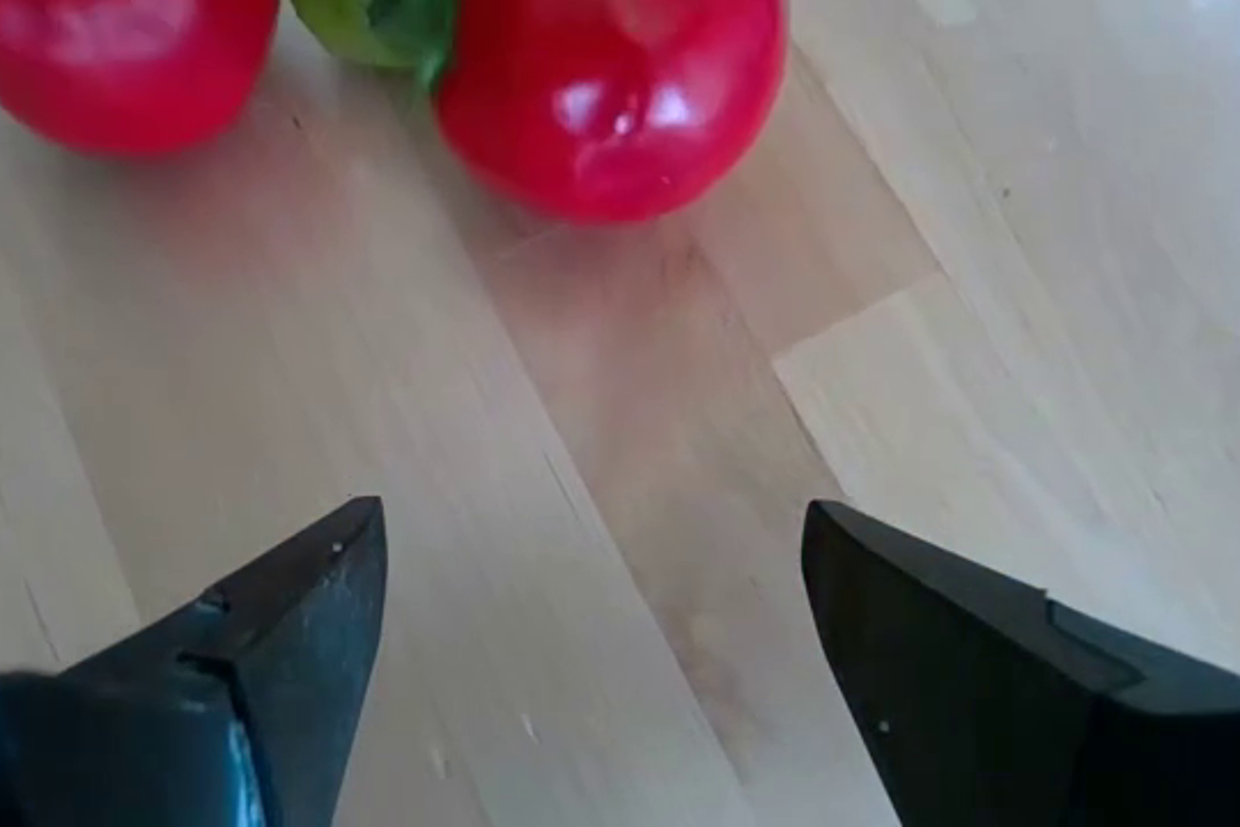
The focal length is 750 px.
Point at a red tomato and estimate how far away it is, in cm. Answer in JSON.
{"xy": [605, 95], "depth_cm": 12.6}
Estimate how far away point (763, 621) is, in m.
0.150
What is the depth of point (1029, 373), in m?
0.162
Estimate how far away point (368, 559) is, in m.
0.093
